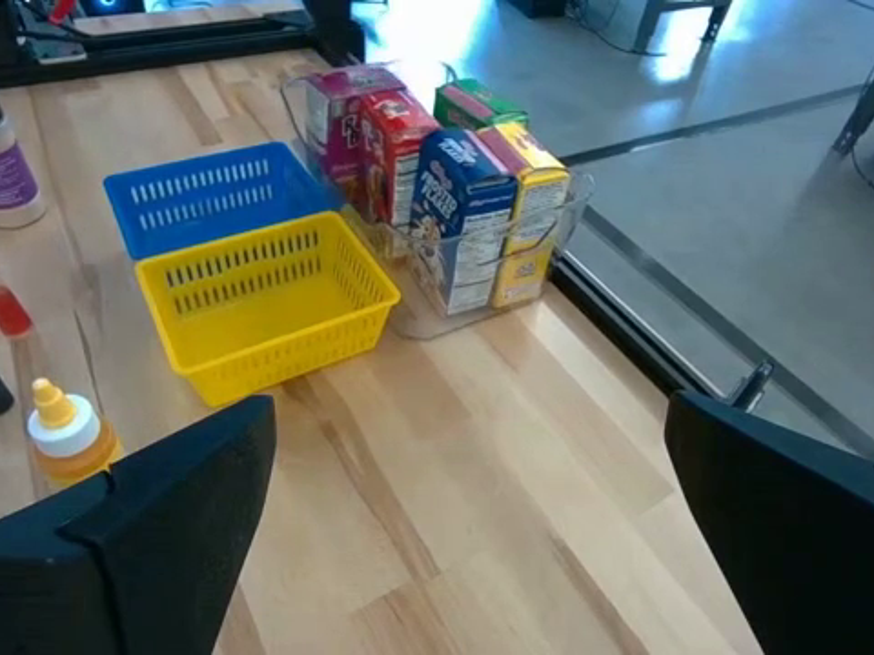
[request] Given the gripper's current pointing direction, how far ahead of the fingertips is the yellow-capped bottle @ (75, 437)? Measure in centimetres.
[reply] 14 cm ahead.
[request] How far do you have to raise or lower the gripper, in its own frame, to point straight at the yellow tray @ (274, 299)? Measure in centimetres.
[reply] Go 9 cm down.
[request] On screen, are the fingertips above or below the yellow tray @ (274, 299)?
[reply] In the picture, the fingertips are below the yellow tray @ (274, 299).
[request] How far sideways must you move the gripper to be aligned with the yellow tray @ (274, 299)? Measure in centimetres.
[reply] Close to 13 cm left.
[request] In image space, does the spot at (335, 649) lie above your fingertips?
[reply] No.
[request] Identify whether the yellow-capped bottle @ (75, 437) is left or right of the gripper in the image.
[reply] It's left for the yellow-capped bottle @ (75, 437).
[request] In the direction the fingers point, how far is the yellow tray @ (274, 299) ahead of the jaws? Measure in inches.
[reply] Around 14 in forward.
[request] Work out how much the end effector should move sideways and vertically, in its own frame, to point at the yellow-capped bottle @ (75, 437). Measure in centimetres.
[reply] Go 17 cm left and 9 cm down.
